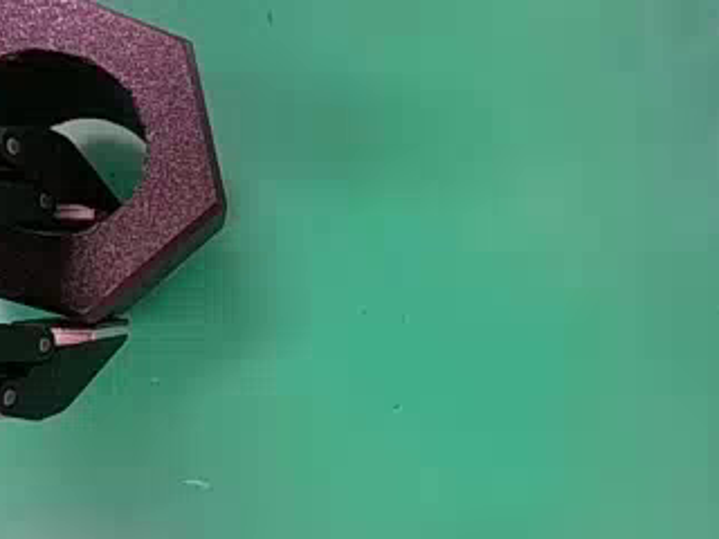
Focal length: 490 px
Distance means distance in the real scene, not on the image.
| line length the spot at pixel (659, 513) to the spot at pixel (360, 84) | 28.8 cm |
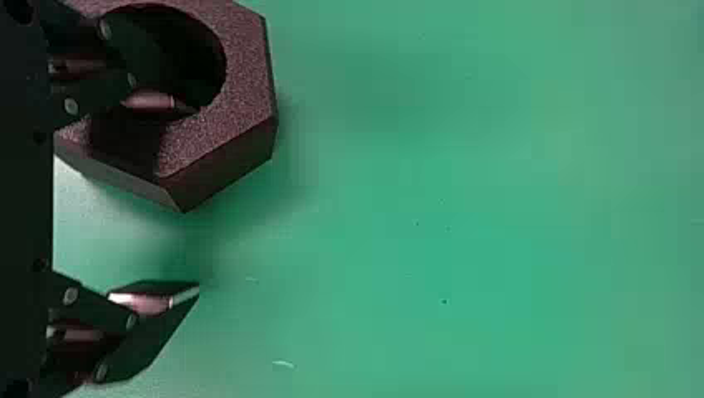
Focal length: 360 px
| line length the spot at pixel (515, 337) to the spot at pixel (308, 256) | 13.2 cm |
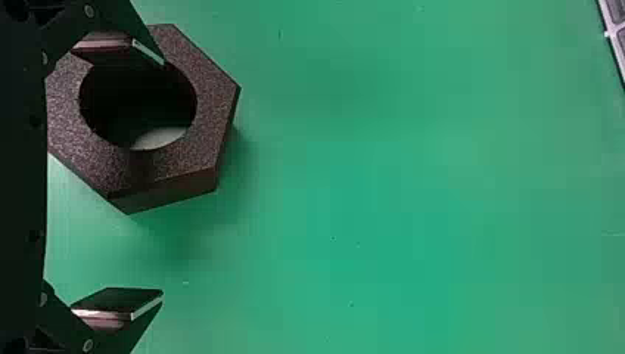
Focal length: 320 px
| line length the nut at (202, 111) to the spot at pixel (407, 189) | 16.5 cm |
